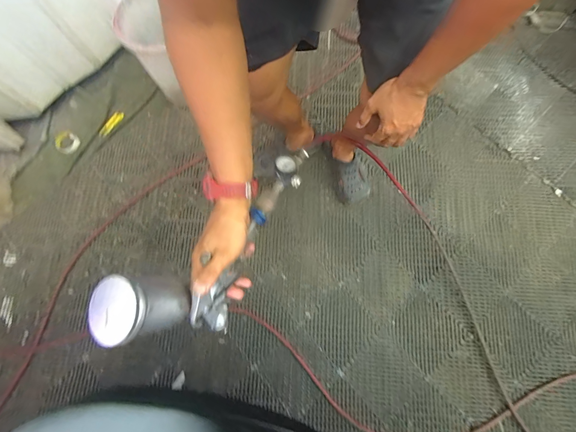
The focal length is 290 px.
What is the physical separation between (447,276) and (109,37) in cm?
157.9

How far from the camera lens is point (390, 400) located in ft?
3.009

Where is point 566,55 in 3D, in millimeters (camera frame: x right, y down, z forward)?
(1135, -653, 1171)

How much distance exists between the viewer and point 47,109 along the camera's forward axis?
1.172 meters

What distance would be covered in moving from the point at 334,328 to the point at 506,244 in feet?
2.235

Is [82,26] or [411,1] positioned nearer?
[411,1]

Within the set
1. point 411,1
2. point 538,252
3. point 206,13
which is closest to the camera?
point 206,13

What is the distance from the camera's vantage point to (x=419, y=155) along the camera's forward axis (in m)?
1.128

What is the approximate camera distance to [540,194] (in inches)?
41.67

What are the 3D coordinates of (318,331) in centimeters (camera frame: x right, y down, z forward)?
(10.5, 39.4, 97.9)

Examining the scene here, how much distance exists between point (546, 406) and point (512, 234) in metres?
0.555

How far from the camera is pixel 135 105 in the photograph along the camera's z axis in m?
1.184

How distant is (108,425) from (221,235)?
32.5cm

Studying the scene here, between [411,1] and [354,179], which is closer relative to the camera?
[411,1]

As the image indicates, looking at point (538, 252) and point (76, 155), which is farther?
point (76, 155)

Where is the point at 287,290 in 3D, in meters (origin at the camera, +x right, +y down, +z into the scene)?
(-0.003, 0.262, 1.012)

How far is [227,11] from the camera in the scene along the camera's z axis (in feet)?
1.085

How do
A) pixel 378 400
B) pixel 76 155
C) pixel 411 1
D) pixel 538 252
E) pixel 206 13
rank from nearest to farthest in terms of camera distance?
1. pixel 206 13
2. pixel 411 1
3. pixel 378 400
4. pixel 538 252
5. pixel 76 155

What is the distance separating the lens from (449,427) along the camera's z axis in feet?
2.921

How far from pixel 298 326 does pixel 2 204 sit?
1.222m

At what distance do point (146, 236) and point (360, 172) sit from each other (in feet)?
2.703

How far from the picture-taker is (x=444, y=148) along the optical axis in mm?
1125

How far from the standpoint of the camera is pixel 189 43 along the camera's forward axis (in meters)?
0.326
